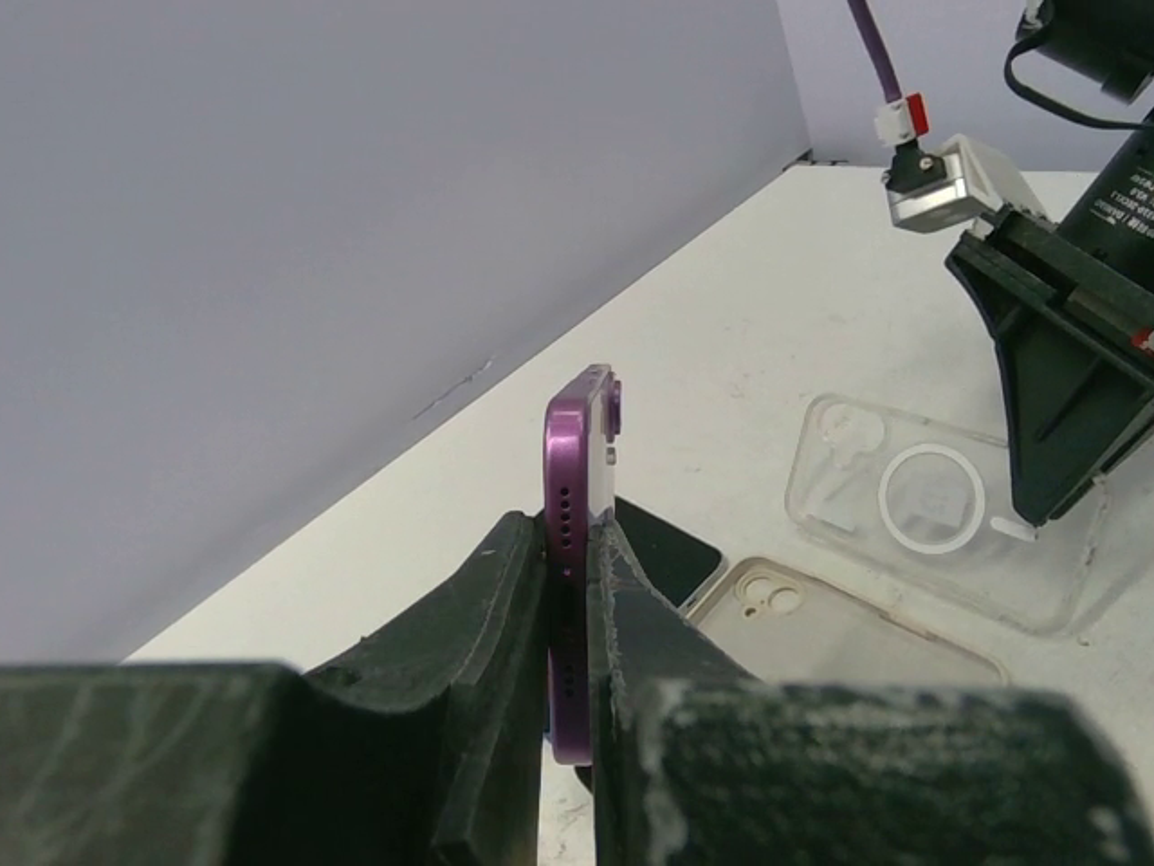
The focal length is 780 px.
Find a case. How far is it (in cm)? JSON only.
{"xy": [902, 479], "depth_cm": 44.5}
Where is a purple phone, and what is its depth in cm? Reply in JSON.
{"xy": [583, 406], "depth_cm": 12.9}
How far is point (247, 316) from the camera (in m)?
0.62
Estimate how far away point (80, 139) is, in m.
0.53
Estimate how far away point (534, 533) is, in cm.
13.0
